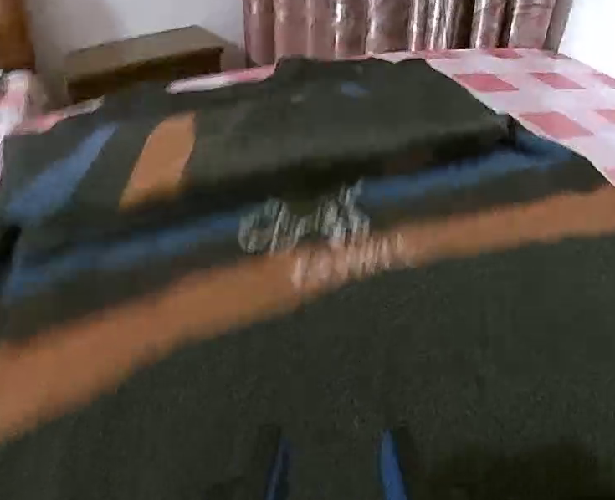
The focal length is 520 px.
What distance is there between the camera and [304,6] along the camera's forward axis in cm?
127.7

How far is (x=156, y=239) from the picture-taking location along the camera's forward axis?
28.2 centimetres

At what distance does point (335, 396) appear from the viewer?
197mm

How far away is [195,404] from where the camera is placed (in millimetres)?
195

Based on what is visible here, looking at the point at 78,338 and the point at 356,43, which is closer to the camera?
the point at 78,338

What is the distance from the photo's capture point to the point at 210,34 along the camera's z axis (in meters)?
1.590

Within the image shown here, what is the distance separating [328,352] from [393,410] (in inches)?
1.54

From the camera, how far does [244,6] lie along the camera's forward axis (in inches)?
64.80

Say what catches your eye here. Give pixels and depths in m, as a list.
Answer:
- dark striped sweater (427, 354): 0.213 m

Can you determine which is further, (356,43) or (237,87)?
(356,43)

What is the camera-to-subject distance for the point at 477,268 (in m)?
0.258

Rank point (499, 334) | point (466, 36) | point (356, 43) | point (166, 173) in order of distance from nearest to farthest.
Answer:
point (499, 334) < point (166, 173) < point (466, 36) < point (356, 43)

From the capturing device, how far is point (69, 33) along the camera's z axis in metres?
1.547

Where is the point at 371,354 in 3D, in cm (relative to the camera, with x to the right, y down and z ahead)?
(2.7, 4.4, 21.4)

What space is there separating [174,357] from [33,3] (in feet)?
5.735

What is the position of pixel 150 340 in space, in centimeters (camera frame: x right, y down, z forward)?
(-7.1, 4.0, 22.2)

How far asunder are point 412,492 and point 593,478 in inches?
4.81

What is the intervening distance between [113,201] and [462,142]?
23.1cm
